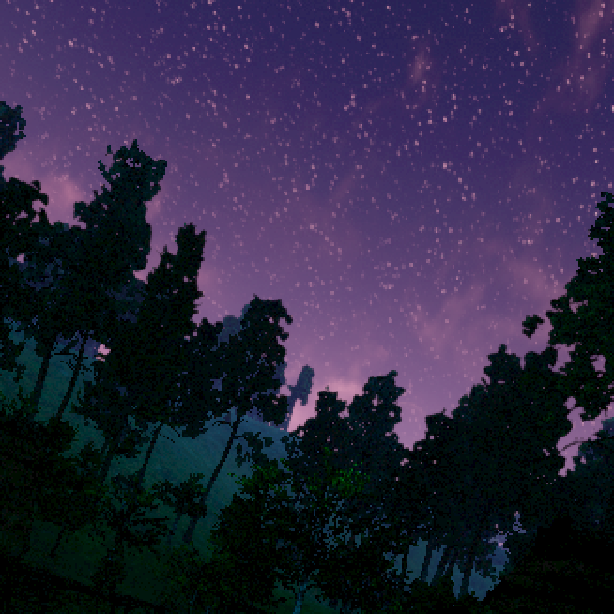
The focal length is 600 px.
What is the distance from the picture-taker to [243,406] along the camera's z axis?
64.6 m

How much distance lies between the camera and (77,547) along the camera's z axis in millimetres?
45257

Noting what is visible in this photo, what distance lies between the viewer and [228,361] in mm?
70192

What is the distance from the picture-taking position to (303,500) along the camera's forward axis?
240ft

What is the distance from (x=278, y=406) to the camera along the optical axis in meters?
67.4

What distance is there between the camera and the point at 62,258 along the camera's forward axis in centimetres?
6557

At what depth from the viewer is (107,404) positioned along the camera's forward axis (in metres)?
61.3

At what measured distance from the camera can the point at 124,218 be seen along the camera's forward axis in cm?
6533

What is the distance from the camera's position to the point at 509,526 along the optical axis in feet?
245
